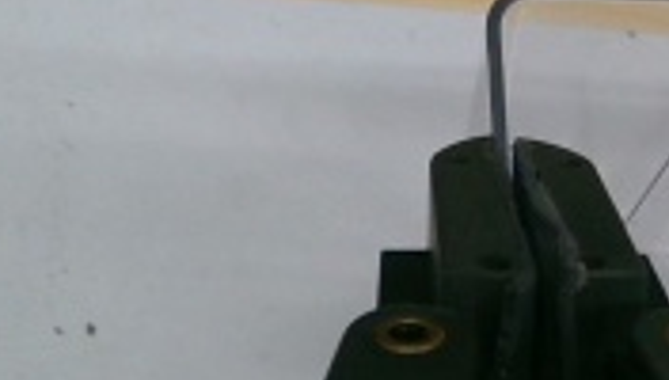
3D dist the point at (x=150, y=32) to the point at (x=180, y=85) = 2.0 cm.
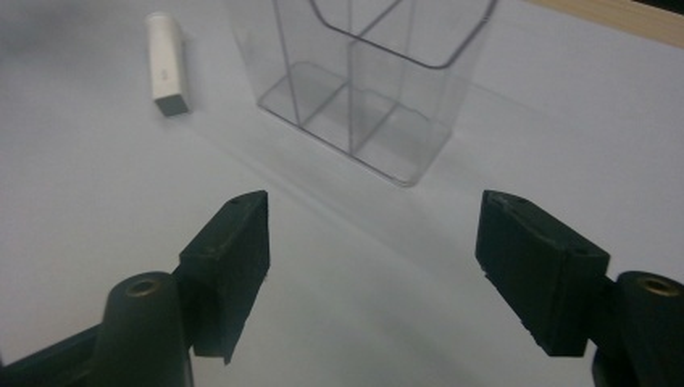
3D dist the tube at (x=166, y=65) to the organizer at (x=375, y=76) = 16.5 cm.
